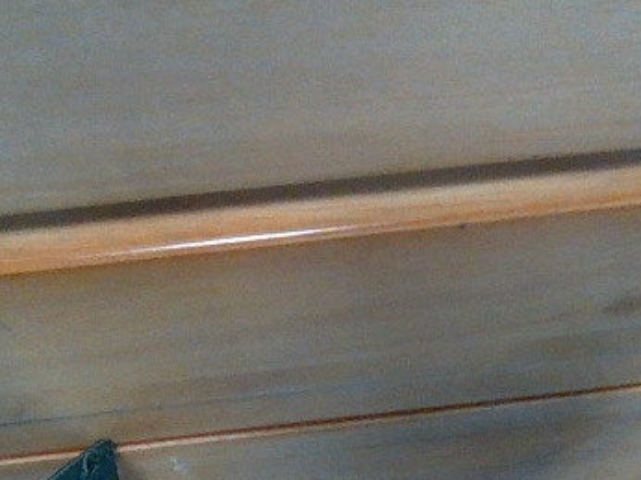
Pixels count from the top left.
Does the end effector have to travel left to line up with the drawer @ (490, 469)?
No

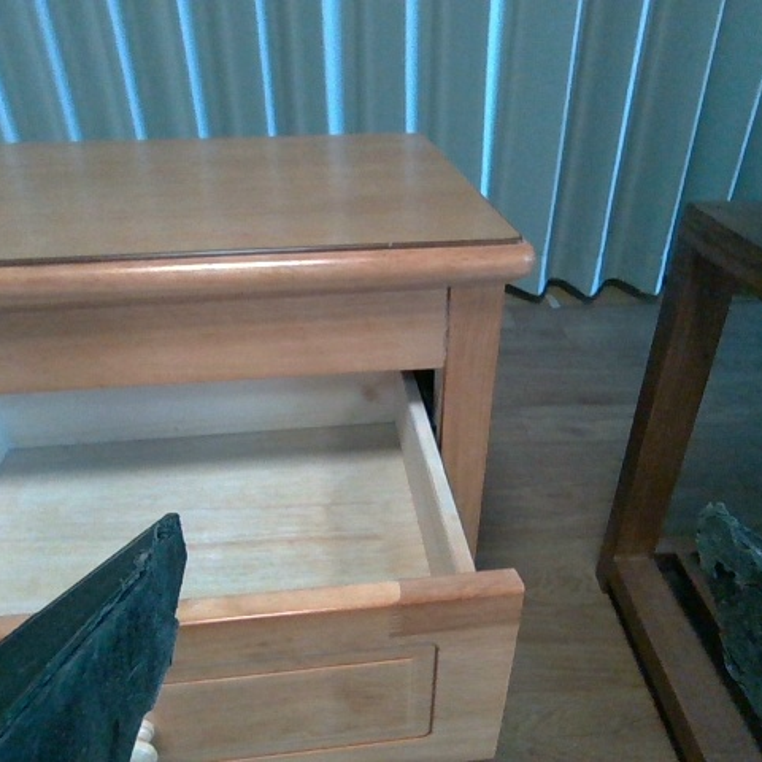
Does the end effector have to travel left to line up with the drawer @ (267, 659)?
Yes

